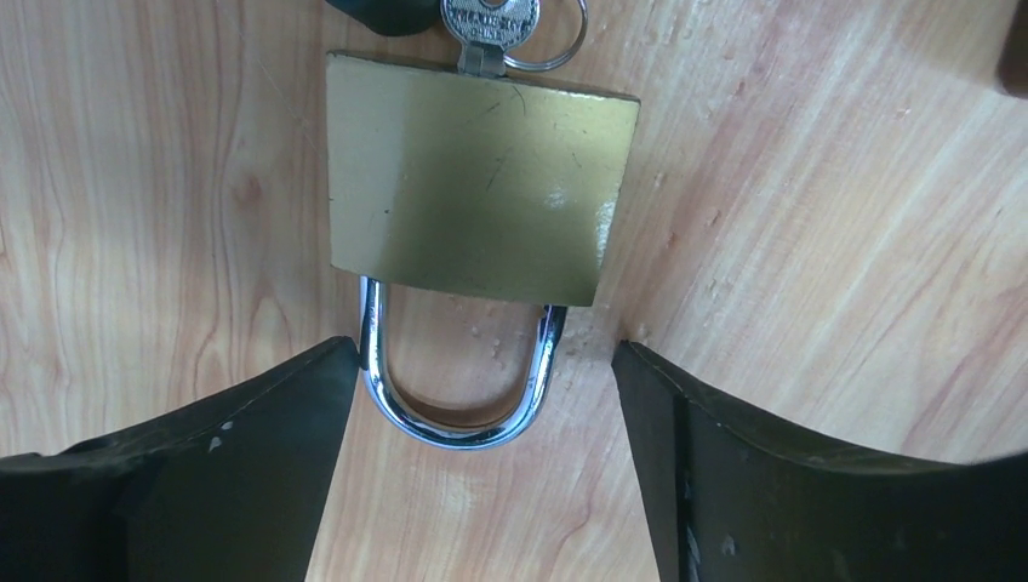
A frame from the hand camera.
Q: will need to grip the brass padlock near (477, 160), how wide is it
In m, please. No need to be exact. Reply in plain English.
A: The width across the brass padlock near (477, 160) works out to 0.07 metres.
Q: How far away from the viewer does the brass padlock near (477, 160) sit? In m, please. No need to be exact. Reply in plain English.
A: The estimated depth of the brass padlock near (477, 160) from the camera is 0.11 metres.
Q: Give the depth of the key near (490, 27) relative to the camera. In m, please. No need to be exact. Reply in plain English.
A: Along the camera's viewing axis, the key near (490, 27) is 0.11 metres out.
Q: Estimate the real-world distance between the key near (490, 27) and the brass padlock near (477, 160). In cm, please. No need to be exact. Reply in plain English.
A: As the crow flies, the key near (490, 27) to the brass padlock near (477, 160) is 3 centimetres.
